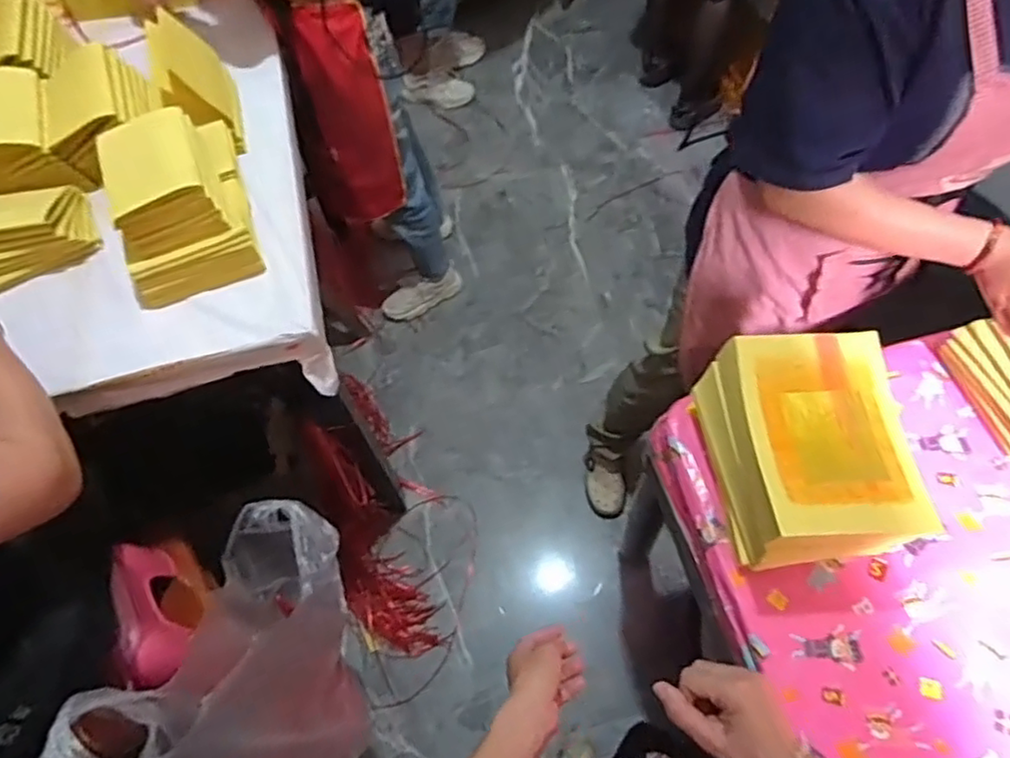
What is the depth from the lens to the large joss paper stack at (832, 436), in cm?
73.9
